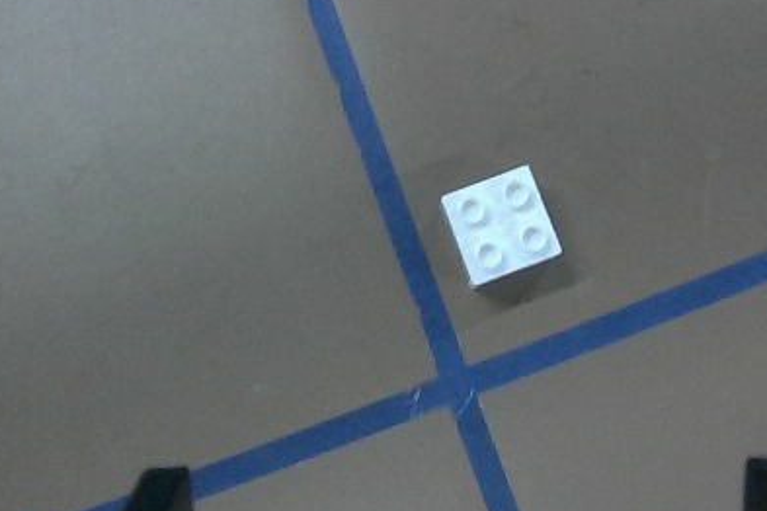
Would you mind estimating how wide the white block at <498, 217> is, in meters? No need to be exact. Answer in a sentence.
The estimated width of the white block at <498, 217> is 0.03 meters.
